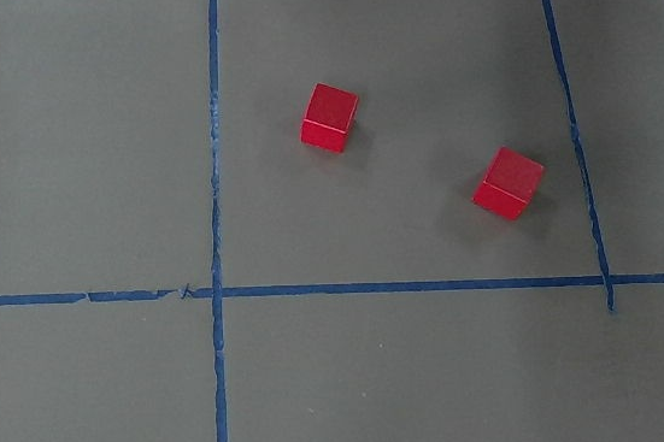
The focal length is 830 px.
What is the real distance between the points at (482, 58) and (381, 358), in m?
0.378
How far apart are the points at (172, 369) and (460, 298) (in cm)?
29.8
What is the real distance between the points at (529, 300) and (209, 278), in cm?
32.6
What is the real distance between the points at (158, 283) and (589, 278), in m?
0.441
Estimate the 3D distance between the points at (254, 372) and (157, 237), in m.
0.170
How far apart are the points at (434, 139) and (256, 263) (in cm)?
24.6
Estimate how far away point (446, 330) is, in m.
0.829
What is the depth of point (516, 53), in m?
0.968
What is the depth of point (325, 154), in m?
0.903
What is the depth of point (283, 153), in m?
0.903
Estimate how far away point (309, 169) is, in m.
0.895
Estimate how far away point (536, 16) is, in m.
0.996
